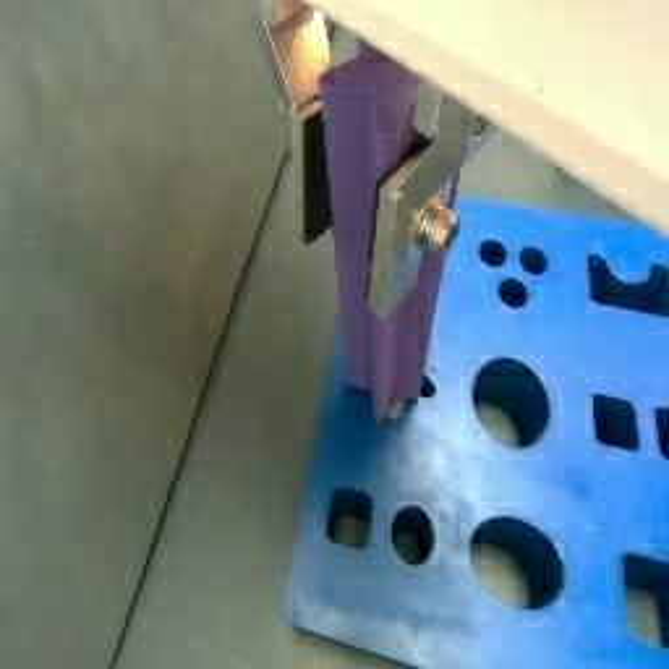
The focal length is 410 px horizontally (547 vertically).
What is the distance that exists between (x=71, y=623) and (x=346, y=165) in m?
0.23

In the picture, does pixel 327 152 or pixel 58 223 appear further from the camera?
pixel 58 223

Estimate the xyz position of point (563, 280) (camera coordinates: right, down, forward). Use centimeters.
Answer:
(15.4, -2.8, 26.4)

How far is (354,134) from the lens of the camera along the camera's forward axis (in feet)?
0.39

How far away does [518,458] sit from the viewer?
8.70 inches

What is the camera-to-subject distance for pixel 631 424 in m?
0.23

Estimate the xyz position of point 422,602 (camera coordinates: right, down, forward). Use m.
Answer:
(0.046, 0.096, 0.197)

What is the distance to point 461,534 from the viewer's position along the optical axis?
20.8 cm

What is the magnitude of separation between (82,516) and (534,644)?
0.24 meters

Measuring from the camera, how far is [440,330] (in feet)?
0.84

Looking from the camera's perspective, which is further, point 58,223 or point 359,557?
point 58,223

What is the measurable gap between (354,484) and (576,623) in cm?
11.4

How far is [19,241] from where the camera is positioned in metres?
0.23

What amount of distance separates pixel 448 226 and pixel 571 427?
0.16 m

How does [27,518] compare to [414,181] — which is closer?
[414,181]

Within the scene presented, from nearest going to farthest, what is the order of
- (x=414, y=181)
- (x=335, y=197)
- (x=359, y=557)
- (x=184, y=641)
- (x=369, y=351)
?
(x=414, y=181)
(x=335, y=197)
(x=369, y=351)
(x=359, y=557)
(x=184, y=641)

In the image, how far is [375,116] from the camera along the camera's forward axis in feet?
0.37

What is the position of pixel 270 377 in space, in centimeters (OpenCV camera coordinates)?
(-4.2, 2.3, 30.7)

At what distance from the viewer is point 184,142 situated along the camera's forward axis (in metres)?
0.32

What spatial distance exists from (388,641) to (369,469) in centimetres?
6.3

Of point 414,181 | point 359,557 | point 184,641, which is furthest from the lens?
point 184,641

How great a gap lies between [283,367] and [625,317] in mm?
227

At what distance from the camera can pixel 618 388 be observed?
233 millimetres
